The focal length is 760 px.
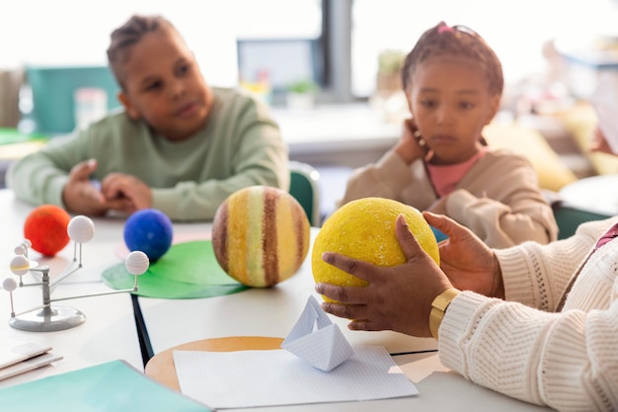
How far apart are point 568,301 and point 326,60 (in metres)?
3.34

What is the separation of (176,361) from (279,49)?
325 cm

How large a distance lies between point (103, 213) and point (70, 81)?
1.91m

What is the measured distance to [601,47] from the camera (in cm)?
413

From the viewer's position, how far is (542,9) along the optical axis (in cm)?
423

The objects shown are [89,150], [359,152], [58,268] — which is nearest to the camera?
[58,268]

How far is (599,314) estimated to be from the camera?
2.64 ft

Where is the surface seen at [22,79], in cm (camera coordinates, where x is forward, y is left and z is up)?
(350, 132, 58)

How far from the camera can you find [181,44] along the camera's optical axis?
1.87 meters

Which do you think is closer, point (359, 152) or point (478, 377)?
point (478, 377)

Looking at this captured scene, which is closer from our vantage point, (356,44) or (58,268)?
(58,268)

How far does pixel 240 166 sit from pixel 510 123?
2.26m

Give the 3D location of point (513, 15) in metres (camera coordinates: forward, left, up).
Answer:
(4.18, -1.12, 1.05)

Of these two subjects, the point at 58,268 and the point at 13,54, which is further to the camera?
the point at 13,54

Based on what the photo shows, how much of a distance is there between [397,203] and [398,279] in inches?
4.7

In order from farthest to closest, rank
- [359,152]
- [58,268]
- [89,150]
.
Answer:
[359,152] → [89,150] → [58,268]

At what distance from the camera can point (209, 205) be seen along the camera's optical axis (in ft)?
5.58

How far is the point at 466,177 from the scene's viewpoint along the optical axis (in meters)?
1.48

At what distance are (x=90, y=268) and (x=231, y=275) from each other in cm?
29

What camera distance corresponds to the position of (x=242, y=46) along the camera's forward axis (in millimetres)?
3863

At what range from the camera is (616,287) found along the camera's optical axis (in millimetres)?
835

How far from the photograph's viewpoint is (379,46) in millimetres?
4129

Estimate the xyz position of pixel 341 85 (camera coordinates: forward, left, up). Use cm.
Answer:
(416, -17, 66)
